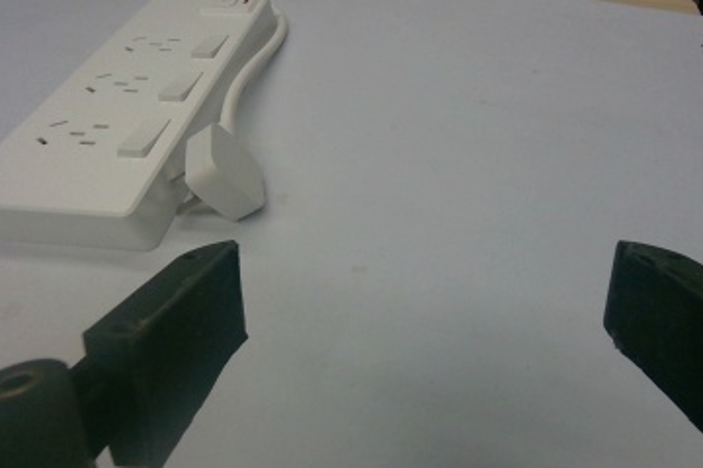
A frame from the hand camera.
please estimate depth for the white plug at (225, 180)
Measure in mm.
approx. 179 mm
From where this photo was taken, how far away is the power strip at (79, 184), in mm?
approx. 184 mm
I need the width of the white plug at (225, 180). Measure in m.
approx. 0.043 m
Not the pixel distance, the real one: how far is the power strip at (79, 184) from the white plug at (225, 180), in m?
approx. 0.067 m
